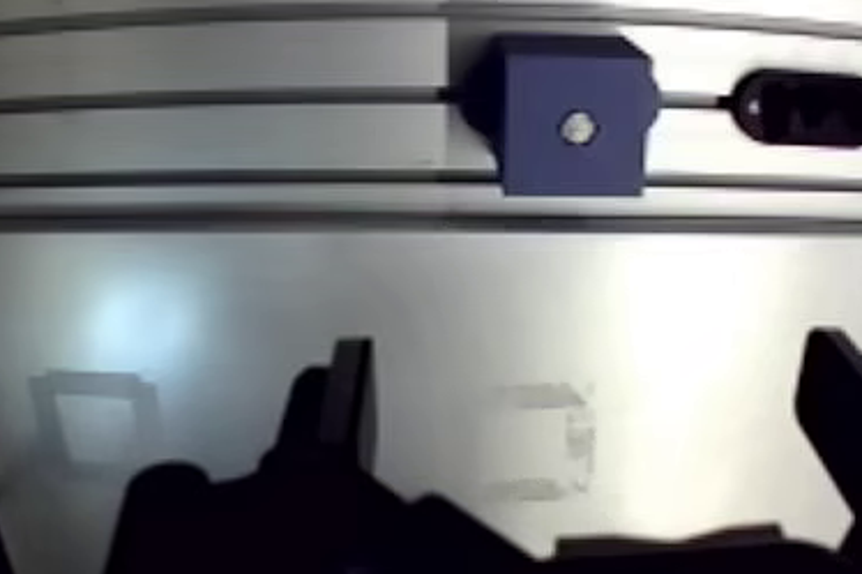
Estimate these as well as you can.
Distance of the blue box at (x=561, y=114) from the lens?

About 442 millimetres from the camera.

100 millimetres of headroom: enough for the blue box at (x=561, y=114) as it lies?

Yes

